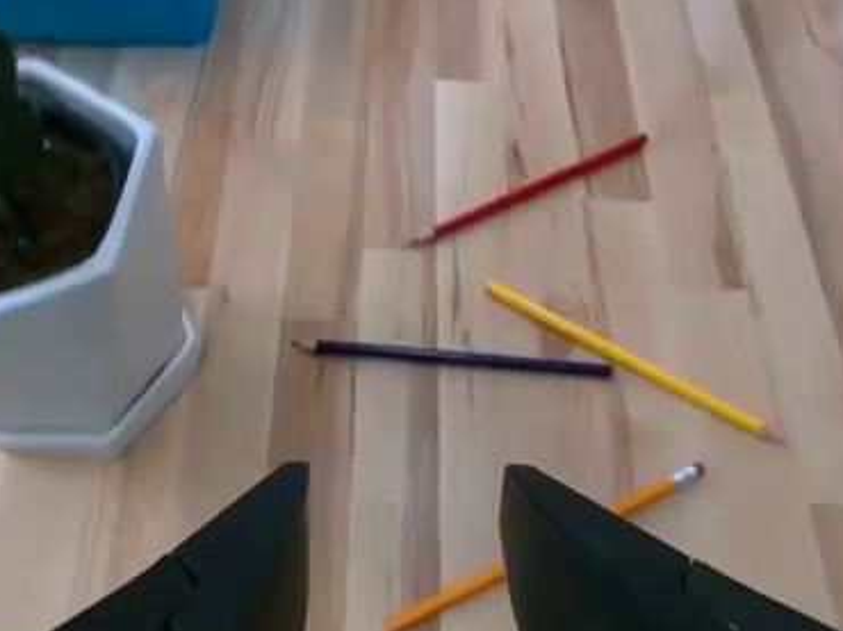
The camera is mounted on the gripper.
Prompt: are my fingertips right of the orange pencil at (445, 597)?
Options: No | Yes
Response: No

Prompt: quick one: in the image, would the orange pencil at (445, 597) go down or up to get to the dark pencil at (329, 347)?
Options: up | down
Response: up

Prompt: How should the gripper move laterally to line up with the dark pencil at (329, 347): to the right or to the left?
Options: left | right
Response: left

